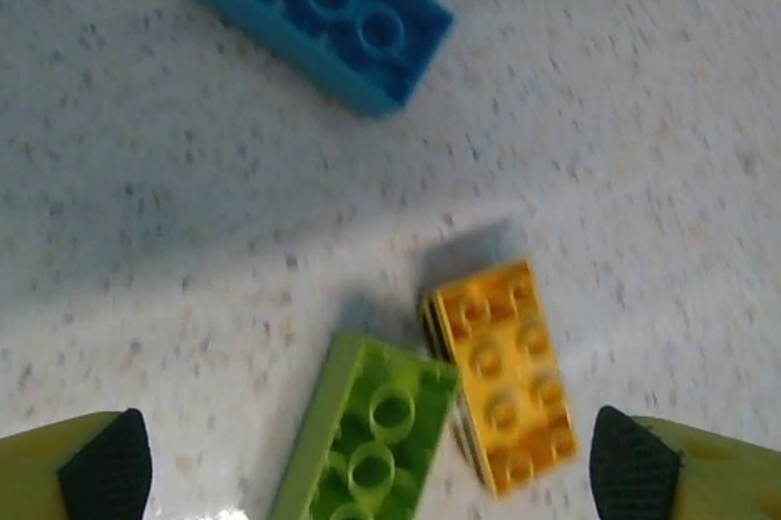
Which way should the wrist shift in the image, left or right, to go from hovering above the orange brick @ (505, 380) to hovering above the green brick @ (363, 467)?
left
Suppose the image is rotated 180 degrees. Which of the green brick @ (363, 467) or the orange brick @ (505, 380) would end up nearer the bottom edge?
the orange brick
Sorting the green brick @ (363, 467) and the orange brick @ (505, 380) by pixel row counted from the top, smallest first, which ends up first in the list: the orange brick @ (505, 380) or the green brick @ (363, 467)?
the orange brick
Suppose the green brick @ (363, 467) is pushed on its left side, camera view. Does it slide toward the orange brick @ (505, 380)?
yes
